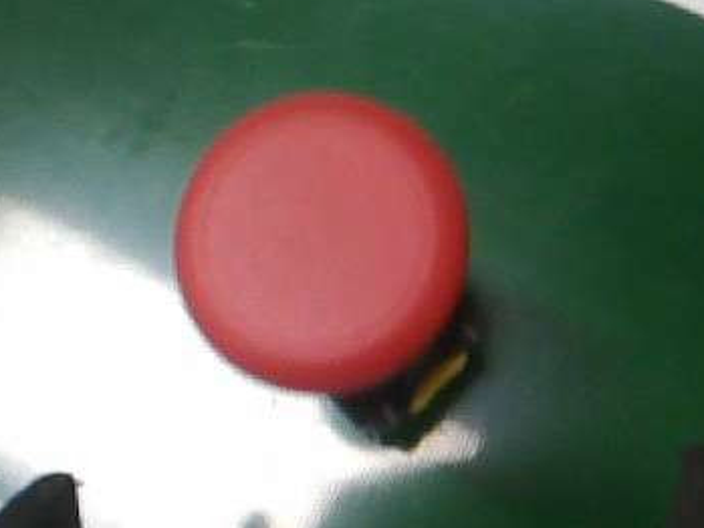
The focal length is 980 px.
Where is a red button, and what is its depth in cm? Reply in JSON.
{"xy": [323, 220], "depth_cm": 12.1}
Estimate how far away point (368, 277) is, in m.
0.12
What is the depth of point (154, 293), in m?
0.20
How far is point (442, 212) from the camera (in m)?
0.12
